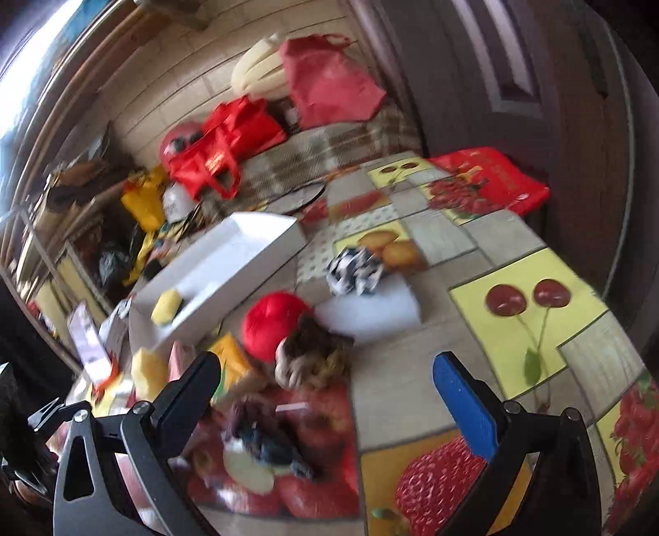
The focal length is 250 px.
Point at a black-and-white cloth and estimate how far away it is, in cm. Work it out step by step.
Position in the image: (354, 272)
Opposite edges: (325, 270), (384, 270)
Size in pixels = 384 - 325 = 59 px
Physical size ≈ 5.3 cm
Distance = focal length * physical size / size in pixels = 250 * 5.3 / 59 = 22.5 cm
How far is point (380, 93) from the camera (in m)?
0.522
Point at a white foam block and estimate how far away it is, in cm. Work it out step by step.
Position in the image: (371, 313)
Opposite edges: (361, 295), (378, 339)
Size in pixels = sqrt((378 - 361)^2 + (339 - 295)^2) = 47 px
Physical size ≈ 4.1 cm
Distance = focal length * physical size / size in pixels = 250 * 4.1 / 47 = 21.8 cm
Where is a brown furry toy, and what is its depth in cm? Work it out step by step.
Position in the image: (313, 359)
Opposite edges: (295, 389), (328, 330)
Size in pixels = sqrt((328 - 295)^2 + (389 - 330)^2) = 68 px
Physical size ≈ 4.9 cm
Distance = focal length * physical size / size in pixels = 250 * 4.9 / 68 = 18.0 cm
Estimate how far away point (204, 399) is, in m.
0.086
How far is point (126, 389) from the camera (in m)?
0.260
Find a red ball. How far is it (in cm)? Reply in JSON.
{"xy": [274, 326], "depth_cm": 19.1}
